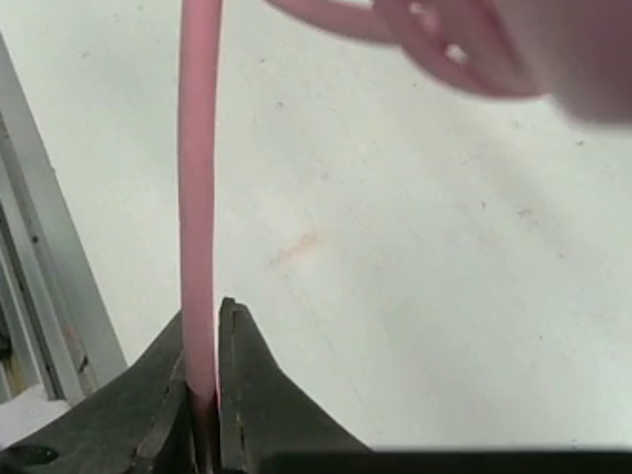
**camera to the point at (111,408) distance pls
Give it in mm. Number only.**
89

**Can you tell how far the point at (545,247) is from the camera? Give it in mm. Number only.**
349

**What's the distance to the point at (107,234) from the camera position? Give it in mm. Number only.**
400

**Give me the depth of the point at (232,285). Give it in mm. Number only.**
372

